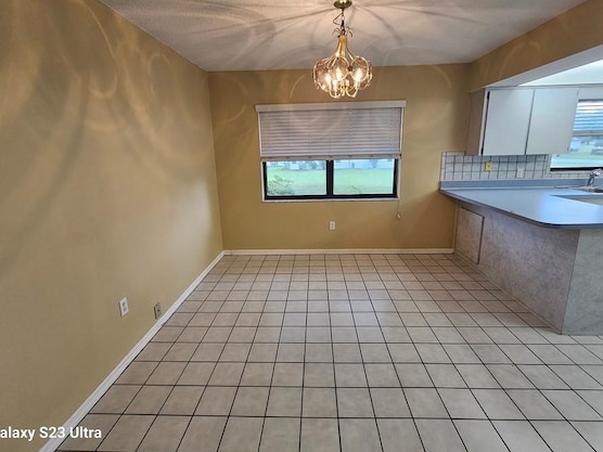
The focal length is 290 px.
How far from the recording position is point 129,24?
1.97 meters

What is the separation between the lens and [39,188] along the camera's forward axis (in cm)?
136

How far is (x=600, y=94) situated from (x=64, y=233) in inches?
196

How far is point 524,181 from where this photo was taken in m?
3.40

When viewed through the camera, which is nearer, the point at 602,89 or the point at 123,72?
the point at 123,72

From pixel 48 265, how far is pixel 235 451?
130 cm

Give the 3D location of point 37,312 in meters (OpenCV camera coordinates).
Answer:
(-1.24, 0.40, 1.38)

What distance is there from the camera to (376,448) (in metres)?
1.45

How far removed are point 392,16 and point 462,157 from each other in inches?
83.8

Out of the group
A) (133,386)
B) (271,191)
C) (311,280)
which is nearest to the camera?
(133,386)

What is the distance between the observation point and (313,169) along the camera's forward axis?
12.1ft

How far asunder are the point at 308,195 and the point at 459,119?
6.72ft

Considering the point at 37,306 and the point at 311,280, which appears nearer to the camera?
the point at 37,306

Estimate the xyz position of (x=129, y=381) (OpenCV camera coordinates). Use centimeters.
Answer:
(-110, 99, 190)

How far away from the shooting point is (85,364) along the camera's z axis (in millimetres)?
1675

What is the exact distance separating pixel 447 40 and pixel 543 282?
2.21m

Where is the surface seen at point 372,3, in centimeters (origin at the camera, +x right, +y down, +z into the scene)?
(45, -142, 175)

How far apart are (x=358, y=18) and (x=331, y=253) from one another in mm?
2668

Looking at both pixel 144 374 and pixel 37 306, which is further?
pixel 144 374

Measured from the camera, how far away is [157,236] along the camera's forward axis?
2.39m

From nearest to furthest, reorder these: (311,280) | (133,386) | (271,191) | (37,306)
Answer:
(37,306), (133,386), (311,280), (271,191)

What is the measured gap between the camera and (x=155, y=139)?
2.33 meters

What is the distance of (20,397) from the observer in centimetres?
131
